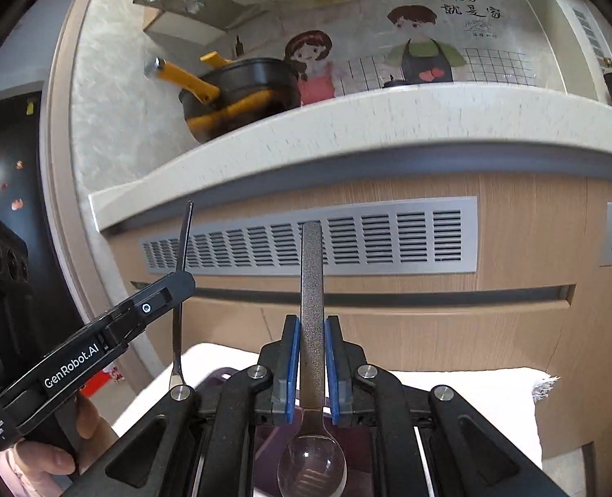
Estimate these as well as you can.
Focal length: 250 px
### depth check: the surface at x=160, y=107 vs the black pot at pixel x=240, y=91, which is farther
It would be the surface at x=160, y=107.

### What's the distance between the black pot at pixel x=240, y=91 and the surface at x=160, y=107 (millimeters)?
Around 472 mm.

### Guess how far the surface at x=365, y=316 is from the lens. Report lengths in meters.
It's roughly 0.300 m from the lens.

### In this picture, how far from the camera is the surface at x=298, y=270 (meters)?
Somewhere near 0.313 m.

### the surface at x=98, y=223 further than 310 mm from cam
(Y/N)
Y.

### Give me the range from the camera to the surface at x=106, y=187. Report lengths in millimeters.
530 mm from the camera.

